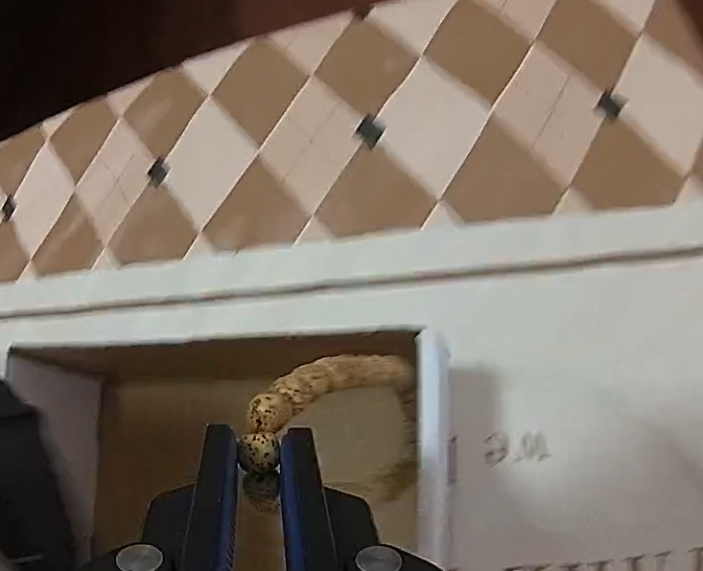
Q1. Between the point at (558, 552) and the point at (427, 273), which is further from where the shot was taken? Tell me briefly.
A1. That would be the point at (427, 273).

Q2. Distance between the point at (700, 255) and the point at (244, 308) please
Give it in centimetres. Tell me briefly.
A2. It comes to 21.3 centimetres.

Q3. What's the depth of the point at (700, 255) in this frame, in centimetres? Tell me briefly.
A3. I'd say 22.9 centimetres.

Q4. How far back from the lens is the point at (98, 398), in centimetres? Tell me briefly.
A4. Looks like 27.4 centimetres.

